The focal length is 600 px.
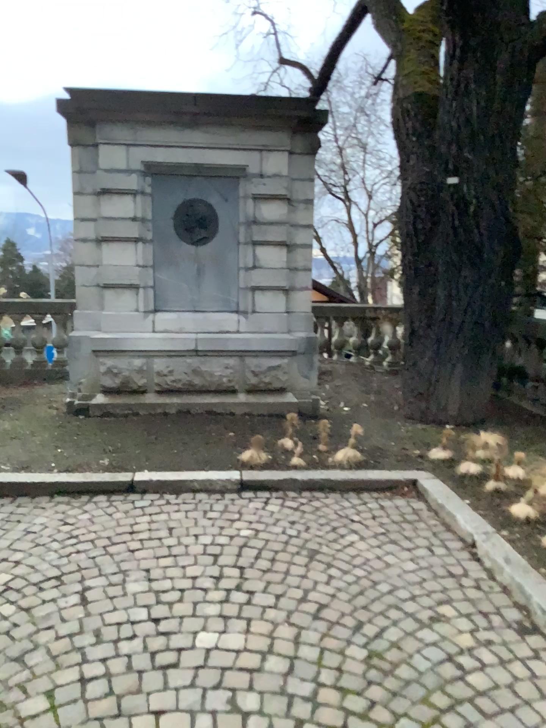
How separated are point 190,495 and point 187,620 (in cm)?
142

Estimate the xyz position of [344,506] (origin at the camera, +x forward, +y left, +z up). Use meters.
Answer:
(3.83, -0.46, -0.96)

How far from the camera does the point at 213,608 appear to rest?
2629mm

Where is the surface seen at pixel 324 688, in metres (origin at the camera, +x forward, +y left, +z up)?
(2.19, -0.19, -1.21)

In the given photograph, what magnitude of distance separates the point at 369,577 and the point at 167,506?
1384 mm

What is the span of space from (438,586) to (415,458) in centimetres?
155

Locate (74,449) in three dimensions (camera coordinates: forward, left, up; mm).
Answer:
(4422, 1455, -686)

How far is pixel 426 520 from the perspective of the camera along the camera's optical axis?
366 cm

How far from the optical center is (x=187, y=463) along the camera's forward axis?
4.32m

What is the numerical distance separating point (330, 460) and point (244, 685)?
7.67ft

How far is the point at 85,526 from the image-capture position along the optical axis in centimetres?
344

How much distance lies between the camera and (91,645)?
2.36 m

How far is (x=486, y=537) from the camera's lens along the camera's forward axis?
318 centimetres

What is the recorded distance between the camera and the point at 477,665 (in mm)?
2342

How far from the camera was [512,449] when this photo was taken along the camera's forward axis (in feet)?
13.7

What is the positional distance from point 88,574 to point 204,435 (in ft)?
6.45

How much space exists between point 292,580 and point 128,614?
789 mm

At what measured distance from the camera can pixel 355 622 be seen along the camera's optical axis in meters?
2.59
